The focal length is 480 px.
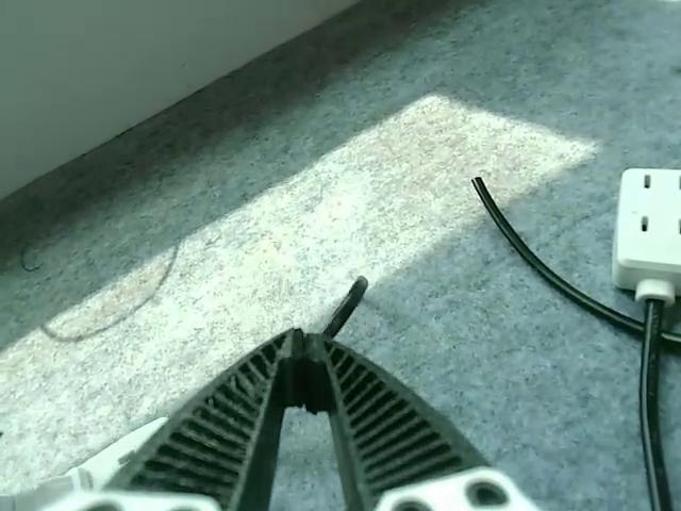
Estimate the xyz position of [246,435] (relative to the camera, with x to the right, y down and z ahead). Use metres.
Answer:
(-0.019, 0.033, 0.088)

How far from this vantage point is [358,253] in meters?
0.234

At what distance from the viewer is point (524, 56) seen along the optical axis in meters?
0.298

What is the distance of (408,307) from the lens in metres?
0.207

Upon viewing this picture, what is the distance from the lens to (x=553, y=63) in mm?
285

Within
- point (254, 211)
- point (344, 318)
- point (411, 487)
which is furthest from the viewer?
point (254, 211)

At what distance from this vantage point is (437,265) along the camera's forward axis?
0.216 metres

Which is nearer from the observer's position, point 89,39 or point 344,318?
point 344,318

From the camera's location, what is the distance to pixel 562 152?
0.778 feet

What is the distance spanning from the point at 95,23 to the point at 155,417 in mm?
287

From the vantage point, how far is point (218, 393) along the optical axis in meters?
0.097

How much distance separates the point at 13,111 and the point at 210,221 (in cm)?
19.4

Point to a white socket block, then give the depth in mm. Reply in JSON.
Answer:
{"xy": [650, 240], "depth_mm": 171}

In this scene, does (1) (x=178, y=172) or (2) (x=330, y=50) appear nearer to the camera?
(1) (x=178, y=172)

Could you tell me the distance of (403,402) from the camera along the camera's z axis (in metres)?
0.099

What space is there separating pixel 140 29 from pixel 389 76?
0.189 meters

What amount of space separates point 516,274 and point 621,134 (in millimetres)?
96

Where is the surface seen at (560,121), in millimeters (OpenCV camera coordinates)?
(109, -70, 252)
